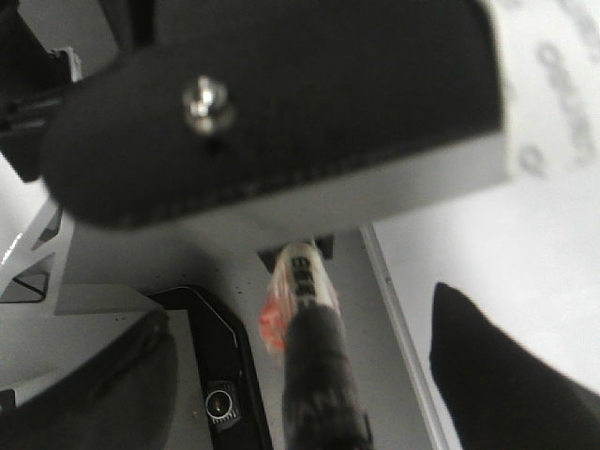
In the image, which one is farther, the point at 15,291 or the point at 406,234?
the point at 15,291

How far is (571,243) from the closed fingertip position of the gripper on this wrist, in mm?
269

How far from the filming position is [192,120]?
0.204ft

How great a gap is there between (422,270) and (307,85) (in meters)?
0.382

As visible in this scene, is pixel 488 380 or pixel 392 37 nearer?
pixel 392 37

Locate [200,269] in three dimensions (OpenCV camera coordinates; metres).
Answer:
(-0.238, 0.136, 1.134)

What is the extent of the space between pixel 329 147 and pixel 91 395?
0.056m

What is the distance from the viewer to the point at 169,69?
0.208 ft

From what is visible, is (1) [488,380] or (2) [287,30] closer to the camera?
(2) [287,30]

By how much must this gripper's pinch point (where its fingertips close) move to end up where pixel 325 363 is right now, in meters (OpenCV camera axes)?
(0.004, 0.006, 0.001)

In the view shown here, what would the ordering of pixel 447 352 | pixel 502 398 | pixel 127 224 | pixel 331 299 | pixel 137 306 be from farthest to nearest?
1. pixel 137 306
2. pixel 331 299
3. pixel 447 352
4. pixel 502 398
5. pixel 127 224

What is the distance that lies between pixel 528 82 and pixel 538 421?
0.327m

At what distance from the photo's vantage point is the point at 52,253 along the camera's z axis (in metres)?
0.496

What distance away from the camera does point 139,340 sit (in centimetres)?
9.5

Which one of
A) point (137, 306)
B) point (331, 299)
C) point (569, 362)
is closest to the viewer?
point (331, 299)

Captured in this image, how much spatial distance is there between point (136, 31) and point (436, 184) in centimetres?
5.5

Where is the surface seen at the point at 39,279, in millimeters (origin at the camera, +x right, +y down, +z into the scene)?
(-288, 73, 521)

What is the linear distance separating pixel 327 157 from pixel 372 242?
16.56 inches

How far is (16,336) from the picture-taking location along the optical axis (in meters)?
0.510

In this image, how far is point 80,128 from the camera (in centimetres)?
6.3

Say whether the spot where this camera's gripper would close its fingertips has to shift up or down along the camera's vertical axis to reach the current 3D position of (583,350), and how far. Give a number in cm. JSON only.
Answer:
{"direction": "down", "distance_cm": 5.7}

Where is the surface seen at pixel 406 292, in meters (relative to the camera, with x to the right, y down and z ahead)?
(0.103, 0.074, 0.437)

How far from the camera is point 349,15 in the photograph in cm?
6.3

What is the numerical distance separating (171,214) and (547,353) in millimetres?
341

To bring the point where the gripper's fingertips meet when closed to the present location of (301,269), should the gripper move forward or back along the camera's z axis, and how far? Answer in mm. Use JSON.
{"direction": "forward", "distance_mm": 42}

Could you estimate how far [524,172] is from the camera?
342 millimetres

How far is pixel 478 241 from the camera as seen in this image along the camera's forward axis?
14.68 inches
